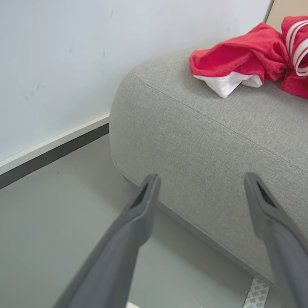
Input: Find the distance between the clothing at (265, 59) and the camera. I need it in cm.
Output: approximately 27.9 centimetres
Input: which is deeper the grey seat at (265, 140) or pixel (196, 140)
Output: pixel (196, 140)
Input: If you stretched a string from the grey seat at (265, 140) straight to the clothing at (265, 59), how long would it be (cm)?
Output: approximately 11.7 centimetres
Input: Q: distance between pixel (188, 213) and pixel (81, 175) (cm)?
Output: approximately 35.8 centimetres
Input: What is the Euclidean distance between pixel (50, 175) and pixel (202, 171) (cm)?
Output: approximately 45.9 centimetres
